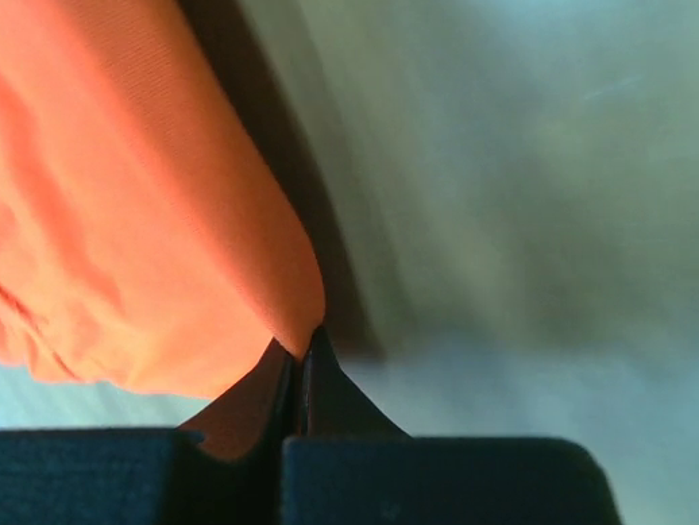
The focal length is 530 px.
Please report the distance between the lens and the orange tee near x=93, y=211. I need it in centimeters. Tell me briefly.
The distance between the lens and the orange tee near x=93, y=211 is 18.8 cm.

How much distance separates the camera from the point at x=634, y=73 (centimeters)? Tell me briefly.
The point at x=634, y=73 sits 9.7 cm from the camera.

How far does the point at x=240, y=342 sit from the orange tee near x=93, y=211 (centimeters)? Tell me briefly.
The distance separating the orange tee near x=93, y=211 and the point at x=240, y=342 is roughly 7.3 cm.

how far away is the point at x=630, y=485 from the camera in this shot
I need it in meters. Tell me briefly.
The point at x=630, y=485 is at a depth of 0.130 m.

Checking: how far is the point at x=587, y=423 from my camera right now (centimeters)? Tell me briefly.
From the viewpoint of this photo, the point at x=587, y=423 is 13.0 cm away.

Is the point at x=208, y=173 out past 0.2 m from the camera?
no

